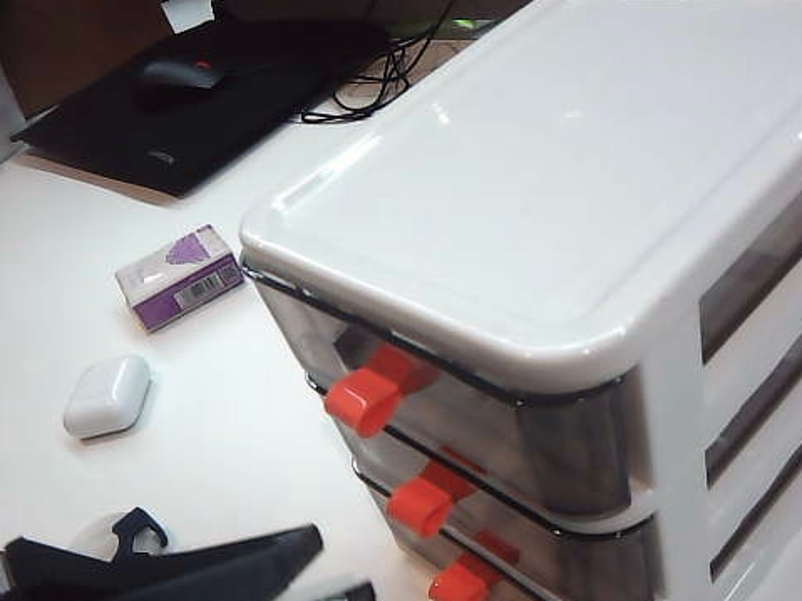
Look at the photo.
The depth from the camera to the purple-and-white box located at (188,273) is 0.50m.
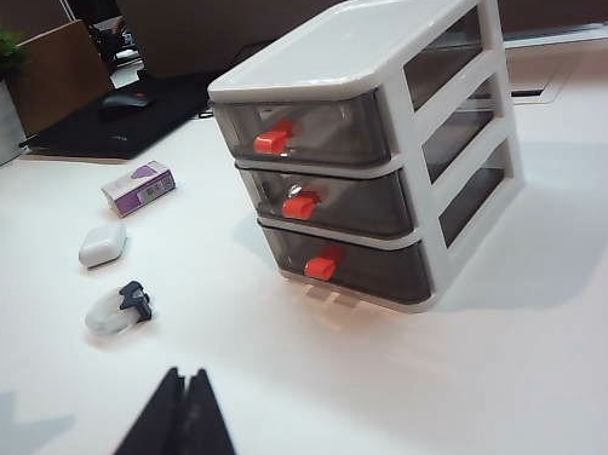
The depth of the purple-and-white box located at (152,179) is 0.64m.
